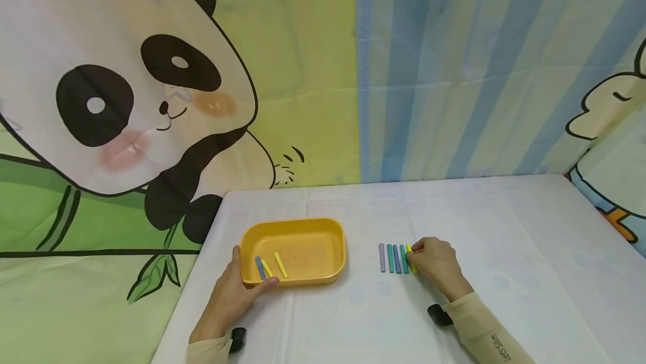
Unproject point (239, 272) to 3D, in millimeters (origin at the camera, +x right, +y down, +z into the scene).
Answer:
(-172, 206, 528)

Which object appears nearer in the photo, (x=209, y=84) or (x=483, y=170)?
(x=209, y=84)

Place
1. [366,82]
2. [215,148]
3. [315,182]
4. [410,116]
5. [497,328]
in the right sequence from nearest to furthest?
[497,328] < [366,82] < [410,116] < [215,148] < [315,182]

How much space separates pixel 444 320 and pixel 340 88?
20.75 inches

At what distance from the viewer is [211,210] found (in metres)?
0.738

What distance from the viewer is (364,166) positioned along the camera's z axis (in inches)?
28.23

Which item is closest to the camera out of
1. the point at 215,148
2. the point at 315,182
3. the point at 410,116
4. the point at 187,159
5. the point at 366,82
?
the point at 366,82

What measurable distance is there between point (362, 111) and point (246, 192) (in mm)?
460

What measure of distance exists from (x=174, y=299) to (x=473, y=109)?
0.813 meters

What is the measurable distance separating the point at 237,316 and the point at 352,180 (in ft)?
1.549

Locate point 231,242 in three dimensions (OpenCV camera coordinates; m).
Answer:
(-0.244, 0.179, 0.683)

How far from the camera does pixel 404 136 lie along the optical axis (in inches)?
24.06

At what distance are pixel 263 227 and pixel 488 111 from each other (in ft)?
2.010

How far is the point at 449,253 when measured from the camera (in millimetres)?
495

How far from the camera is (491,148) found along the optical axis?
644 millimetres

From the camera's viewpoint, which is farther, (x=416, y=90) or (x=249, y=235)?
(x=249, y=235)

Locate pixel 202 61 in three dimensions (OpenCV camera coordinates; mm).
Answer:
(-244, -272, 516)

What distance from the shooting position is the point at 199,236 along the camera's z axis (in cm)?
68.4

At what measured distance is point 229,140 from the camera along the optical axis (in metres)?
0.660

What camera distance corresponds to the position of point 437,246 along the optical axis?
501 millimetres

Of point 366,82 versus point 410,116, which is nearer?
point 366,82

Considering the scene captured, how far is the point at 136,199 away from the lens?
511 millimetres

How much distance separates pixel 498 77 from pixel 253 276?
701mm
